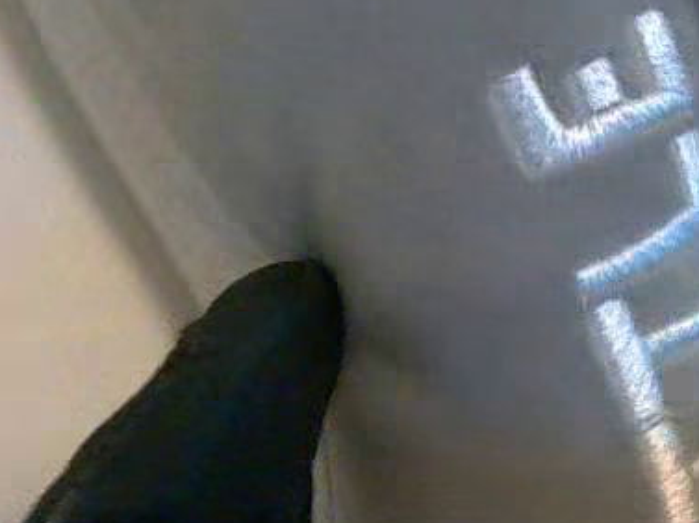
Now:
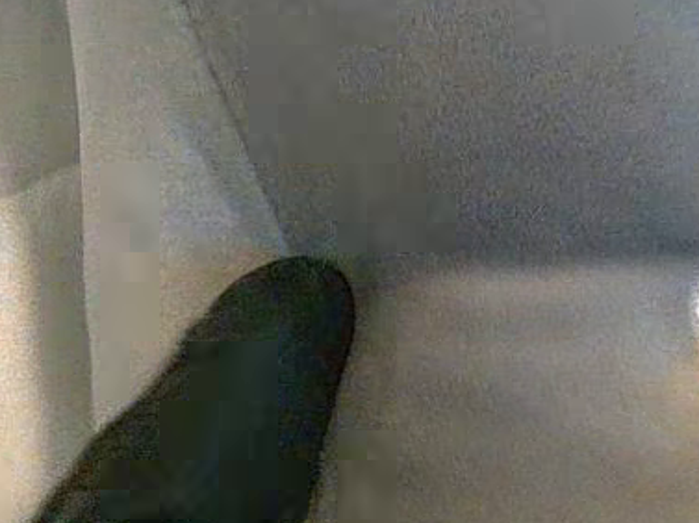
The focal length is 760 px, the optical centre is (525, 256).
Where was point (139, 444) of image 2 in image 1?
on the gripper
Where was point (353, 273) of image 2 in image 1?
moved
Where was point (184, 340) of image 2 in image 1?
on the gripper
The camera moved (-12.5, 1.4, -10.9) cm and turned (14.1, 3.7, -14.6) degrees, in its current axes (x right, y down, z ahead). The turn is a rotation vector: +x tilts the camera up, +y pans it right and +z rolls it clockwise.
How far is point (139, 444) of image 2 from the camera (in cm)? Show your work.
Same point in image 1: it moves with the camera, so can't triangulate
Depth ≈ 6.3 cm
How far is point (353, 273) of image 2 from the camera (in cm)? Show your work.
Same point in image 1: it moved, so can't triangulate
Depth ≈ 10.0 cm
